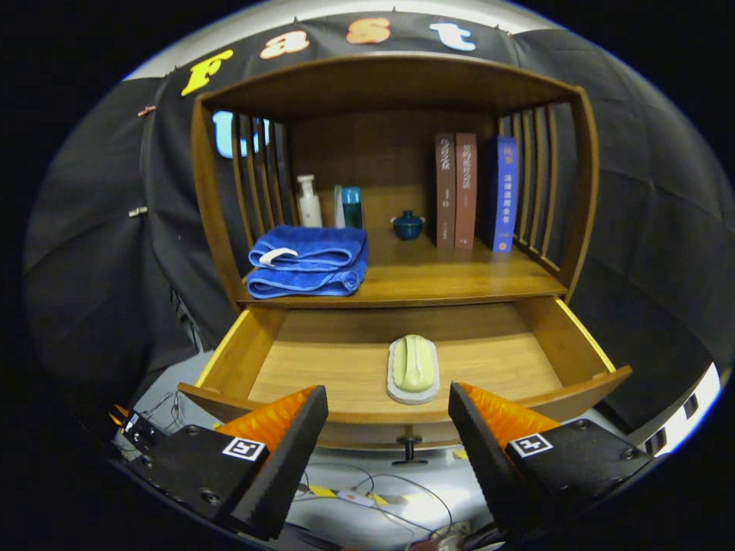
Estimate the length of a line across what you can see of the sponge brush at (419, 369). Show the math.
Real size ≈ 7.1 cm
Edges: (387, 369), (439, 369)
Apparent size = 439 - 387 = 52 px
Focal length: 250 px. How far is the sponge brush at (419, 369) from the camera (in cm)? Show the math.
Distance from the camera = focal length · real size / apparent size = 250 · 7.1 / 52 = 34.1 cm
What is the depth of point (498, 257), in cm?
44.3
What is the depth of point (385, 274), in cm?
40.3
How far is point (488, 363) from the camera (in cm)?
34.8
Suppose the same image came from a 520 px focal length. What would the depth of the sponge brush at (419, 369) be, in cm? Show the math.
Distance from the camera = focal length · real size / apparent size = 520 · 7.1 / 52 = 71.0 cm
